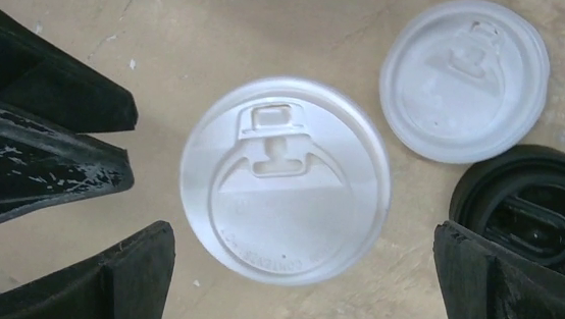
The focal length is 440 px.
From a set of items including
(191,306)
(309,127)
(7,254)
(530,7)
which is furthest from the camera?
(7,254)

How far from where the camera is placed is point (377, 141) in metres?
0.17

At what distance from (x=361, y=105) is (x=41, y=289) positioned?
22.4cm

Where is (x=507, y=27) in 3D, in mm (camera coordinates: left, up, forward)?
(-125, 74, 242)

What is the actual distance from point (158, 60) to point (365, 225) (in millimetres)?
197

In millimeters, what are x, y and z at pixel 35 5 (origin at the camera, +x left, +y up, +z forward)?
(167, 104, 314)

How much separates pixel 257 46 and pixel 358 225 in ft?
0.51

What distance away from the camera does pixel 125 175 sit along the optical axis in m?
0.14

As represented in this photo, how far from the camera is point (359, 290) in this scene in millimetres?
311

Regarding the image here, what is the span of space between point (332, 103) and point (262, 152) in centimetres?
3.3

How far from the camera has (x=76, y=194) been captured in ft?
0.47

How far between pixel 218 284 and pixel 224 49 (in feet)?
0.56

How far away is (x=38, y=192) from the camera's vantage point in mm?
139

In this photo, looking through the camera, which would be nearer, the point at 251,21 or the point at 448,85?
the point at 448,85

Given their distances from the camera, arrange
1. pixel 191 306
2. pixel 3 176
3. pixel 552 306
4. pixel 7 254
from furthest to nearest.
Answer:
pixel 7 254, pixel 191 306, pixel 3 176, pixel 552 306

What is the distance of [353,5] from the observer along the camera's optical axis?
0.27 metres

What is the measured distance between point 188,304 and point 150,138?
0.13m

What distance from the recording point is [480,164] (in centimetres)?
26.0

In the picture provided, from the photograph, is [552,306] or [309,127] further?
[309,127]

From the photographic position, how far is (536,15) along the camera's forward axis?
24.8 centimetres

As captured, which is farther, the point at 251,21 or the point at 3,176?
the point at 251,21

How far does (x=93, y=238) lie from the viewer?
13.73 inches

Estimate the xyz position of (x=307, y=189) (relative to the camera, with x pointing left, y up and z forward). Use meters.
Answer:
(-0.010, -0.012, 0.175)
